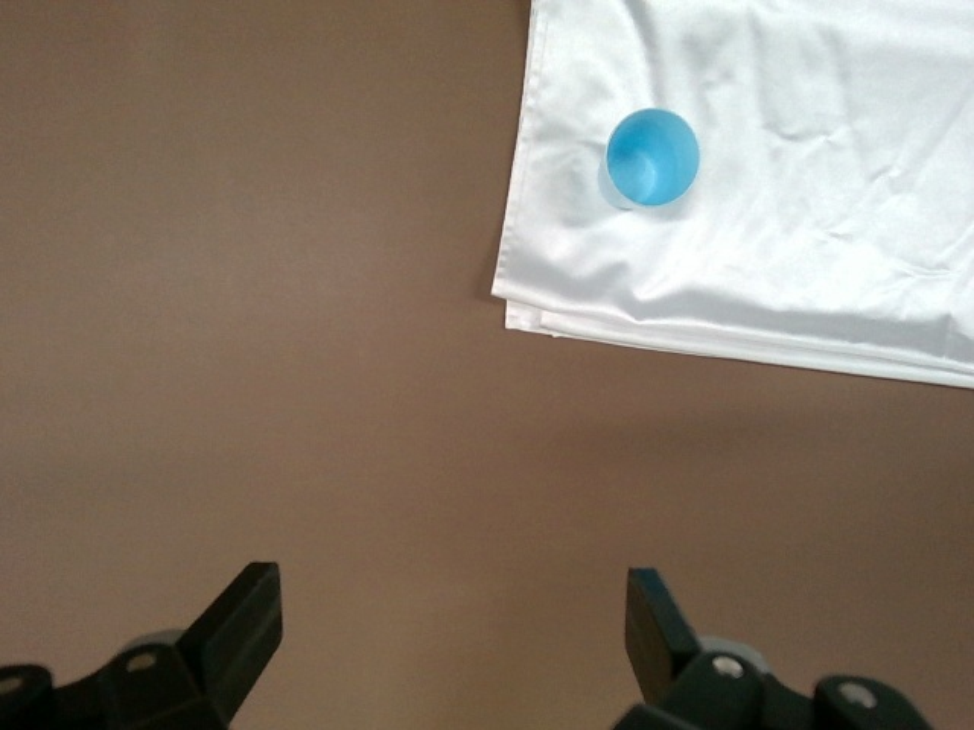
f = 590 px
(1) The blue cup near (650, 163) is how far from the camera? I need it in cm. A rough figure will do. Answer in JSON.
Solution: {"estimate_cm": 51}
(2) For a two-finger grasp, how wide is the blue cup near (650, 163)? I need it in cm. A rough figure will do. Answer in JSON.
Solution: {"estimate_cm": 8}
